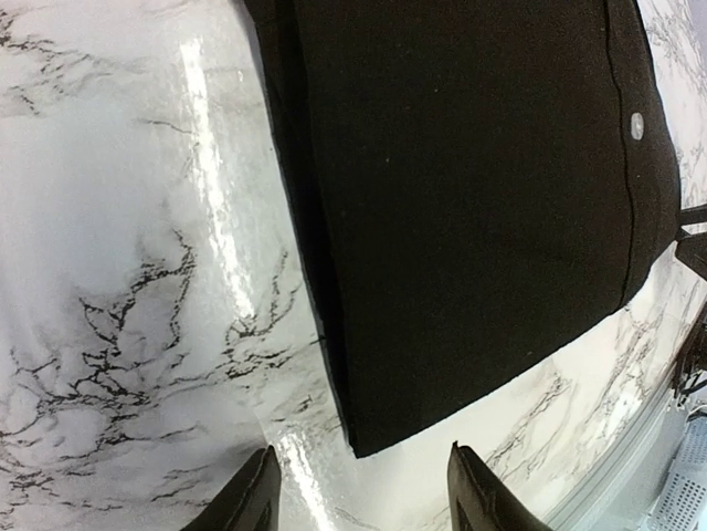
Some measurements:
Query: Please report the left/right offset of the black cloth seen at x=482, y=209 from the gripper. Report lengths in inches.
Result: About 1.5 in to the right.
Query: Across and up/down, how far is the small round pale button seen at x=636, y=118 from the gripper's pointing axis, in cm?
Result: To center the small round pale button seen at x=636, y=118 on the tool axis, the gripper moves 17.1 cm to the right and 10.2 cm up.
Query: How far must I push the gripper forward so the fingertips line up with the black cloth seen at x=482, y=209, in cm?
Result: Roughly 5.3 cm ahead of the tips.
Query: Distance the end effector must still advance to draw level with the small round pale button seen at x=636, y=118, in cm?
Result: Looks like 13.7 cm.
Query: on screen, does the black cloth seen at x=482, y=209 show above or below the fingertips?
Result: The black cloth seen at x=482, y=209 appears above the fingertips in the photo.
